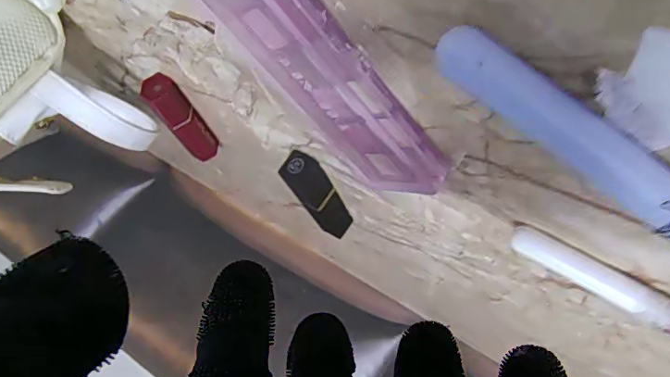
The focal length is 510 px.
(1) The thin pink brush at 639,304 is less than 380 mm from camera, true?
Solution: Yes.
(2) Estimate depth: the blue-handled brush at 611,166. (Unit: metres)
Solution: It's roughly 0.137 m from the lens.
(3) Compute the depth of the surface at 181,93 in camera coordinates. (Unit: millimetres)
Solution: Looks like 357 mm.
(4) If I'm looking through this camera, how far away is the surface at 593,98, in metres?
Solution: Approximately 0.136 m.
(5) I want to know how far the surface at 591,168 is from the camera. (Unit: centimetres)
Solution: It's 14.0 cm away.
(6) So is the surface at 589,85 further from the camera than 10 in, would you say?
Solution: No.
